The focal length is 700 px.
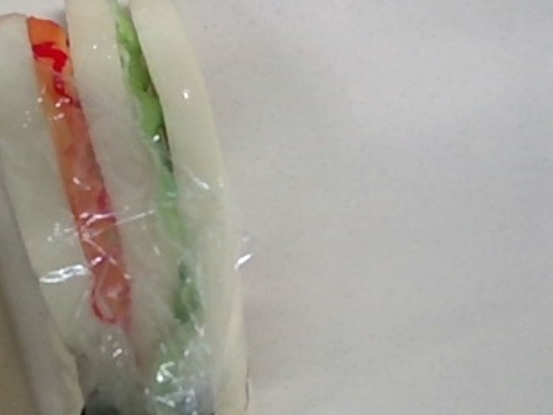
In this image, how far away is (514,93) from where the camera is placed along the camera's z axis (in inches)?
9.03

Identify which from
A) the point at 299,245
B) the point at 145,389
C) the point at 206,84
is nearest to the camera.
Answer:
the point at 145,389

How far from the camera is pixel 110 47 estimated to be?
144 millimetres

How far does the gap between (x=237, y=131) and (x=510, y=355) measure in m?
0.13

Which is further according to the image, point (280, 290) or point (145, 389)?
point (280, 290)

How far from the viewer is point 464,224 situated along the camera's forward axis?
24.0 cm

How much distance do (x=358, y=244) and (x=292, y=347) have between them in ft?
0.14

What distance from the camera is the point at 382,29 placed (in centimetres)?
21.4

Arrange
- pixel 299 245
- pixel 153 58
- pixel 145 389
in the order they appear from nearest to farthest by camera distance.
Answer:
pixel 145 389, pixel 153 58, pixel 299 245

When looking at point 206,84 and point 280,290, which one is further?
point 280,290

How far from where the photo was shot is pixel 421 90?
22.2 centimetres

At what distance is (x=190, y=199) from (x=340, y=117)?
0.10 meters

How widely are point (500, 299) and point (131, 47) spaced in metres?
0.17

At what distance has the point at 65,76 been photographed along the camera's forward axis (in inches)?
5.63

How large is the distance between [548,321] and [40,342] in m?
0.18

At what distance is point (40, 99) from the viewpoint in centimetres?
13.9

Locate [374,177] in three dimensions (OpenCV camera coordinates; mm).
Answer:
(32, -10, 228)

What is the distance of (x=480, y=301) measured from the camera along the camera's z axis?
25.1 centimetres

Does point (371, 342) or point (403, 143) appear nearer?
point (403, 143)

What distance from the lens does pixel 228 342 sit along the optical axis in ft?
0.43

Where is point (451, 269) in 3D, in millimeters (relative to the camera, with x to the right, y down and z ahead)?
(61, 21, 245)

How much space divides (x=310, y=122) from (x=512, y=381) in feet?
0.42

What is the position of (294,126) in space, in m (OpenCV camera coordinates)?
(0.006, -0.026, 0.217)
